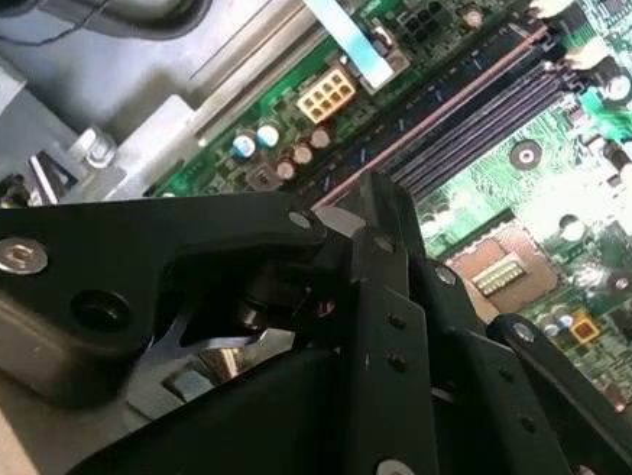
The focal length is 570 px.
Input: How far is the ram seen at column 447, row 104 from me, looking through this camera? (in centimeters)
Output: 17
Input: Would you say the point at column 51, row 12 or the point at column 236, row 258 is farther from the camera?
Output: point at column 51, row 12
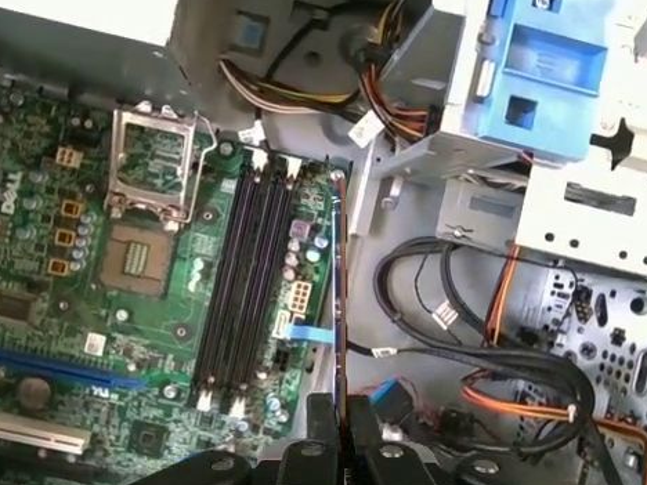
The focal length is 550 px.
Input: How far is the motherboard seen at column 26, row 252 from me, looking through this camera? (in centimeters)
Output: 33
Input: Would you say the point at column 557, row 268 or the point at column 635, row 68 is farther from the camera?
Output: point at column 557, row 268
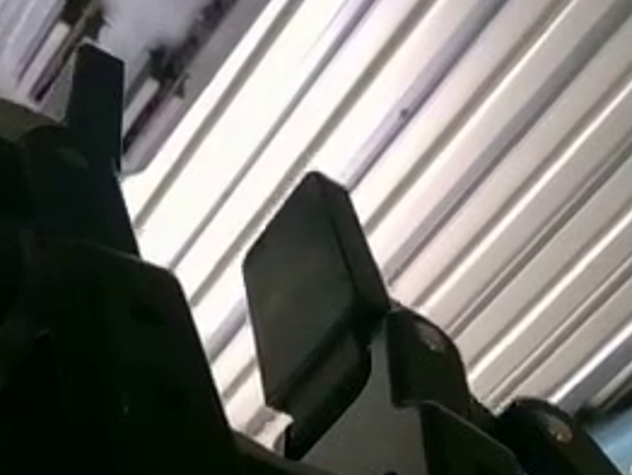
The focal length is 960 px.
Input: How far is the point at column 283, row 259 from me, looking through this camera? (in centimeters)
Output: 15
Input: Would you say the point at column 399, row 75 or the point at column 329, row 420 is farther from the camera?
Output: point at column 399, row 75
